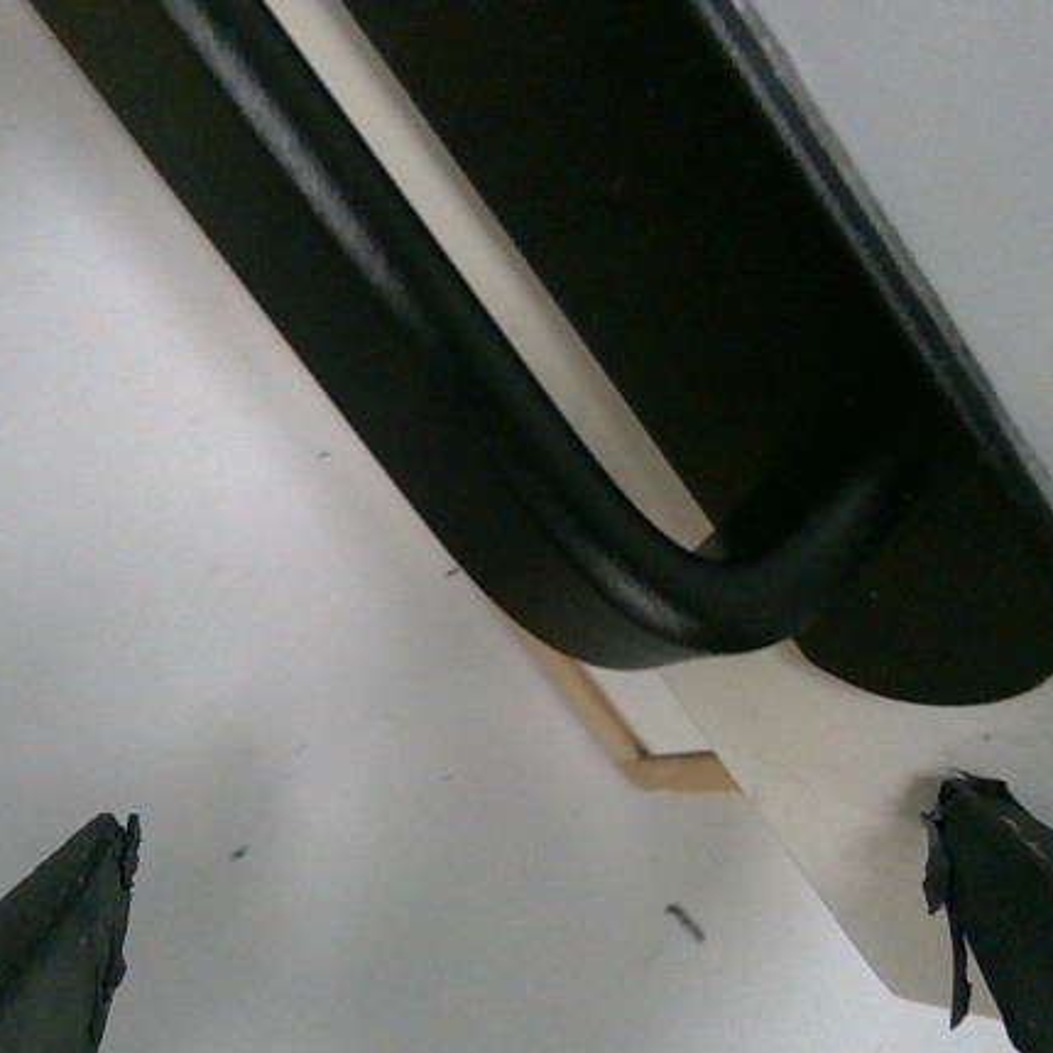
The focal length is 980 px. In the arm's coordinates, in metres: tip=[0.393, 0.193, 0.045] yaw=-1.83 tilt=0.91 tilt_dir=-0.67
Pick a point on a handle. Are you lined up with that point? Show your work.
Handle: at (432, 415)
Where the gripper would land if it went straight down: (161, 849)
Offset right in the image: about -0.024 m (measured parallel to the ground, though from here the point appears right of the landing spot)
Offset up in the image: about 0.027 m
Image right, in the arm's axes = (cos(yaw), sin(yaw)) = (cos(-1.83), sin(-1.83)) = (-0.256, -0.967)
Image up, in the arm's axes = (-sin(yaw), cos(yaw)) = (0.967, -0.256)
Move = offset right * image right + offset up * image up = -0.024 * (-0.256, -0.967) + 0.027 * (0.967, -0.256) = (0.032, 0.016) m
Goal = tip + move = (0.393, 0.193) + (0.032, 0.016) = (0.425, 0.209) m
Length of the move = sqrt(0.032^2 + 0.016^2) = 0.036 m
Lined up (within 0.02 m)? 0.036 >= 0.02, so no
